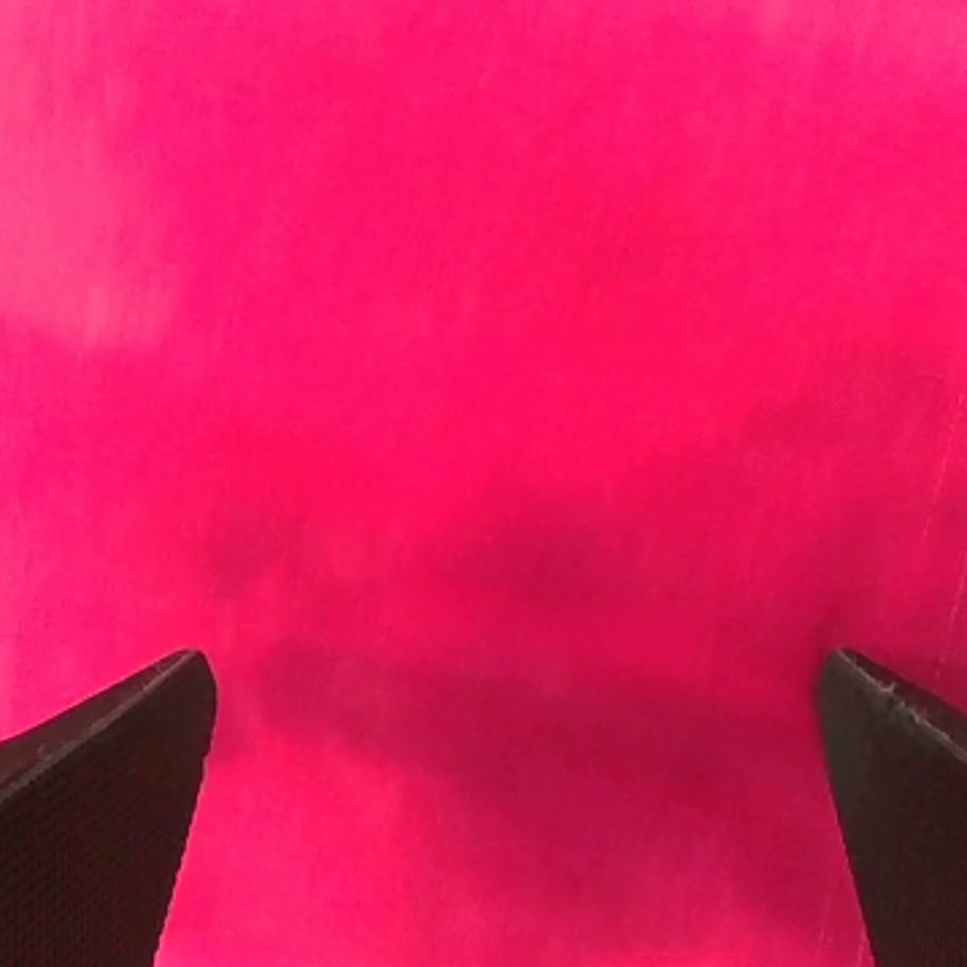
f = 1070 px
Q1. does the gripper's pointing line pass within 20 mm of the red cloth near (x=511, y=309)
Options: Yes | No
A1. No

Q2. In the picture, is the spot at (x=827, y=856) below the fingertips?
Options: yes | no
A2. yes

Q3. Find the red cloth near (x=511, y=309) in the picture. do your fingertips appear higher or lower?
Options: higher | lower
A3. lower

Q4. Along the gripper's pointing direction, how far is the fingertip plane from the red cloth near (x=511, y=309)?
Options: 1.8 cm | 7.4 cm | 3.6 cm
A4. 3.6 cm

